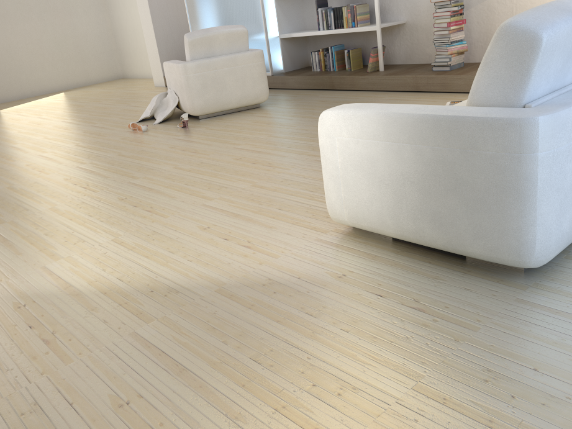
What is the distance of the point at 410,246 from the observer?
222 centimetres

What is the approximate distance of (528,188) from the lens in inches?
66.4

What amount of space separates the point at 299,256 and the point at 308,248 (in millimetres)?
76

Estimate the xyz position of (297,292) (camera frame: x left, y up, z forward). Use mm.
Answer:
(-40, -281, 1994)

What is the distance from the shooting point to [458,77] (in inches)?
197

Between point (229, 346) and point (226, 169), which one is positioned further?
point (226, 169)

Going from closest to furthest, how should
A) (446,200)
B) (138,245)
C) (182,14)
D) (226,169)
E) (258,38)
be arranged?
(446,200) → (138,245) → (226,169) → (258,38) → (182,14)

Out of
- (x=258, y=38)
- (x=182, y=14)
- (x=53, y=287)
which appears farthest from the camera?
(x=182, y=14)

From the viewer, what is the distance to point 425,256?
2118 mm

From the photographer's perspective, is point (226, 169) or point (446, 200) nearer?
point (446, 200)

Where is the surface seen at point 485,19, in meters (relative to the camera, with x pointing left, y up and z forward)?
(-1.93, 1.89, 5.36)

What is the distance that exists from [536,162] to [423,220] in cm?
46

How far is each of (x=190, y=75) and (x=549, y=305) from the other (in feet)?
14.3

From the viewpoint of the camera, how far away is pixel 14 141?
19.4 feet

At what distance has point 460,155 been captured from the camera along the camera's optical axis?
1.80m

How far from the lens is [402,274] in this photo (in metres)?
2.01

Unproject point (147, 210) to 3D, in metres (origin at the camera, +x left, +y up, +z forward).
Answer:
(0.78, 0.02, 3.09)

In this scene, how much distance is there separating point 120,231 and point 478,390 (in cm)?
199

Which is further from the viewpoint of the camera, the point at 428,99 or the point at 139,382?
the point at 428,99

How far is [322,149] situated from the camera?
226 centimetres

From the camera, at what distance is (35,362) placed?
5.85 ft

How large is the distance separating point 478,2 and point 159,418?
17.0 ft

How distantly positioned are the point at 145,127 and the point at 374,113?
3.80m
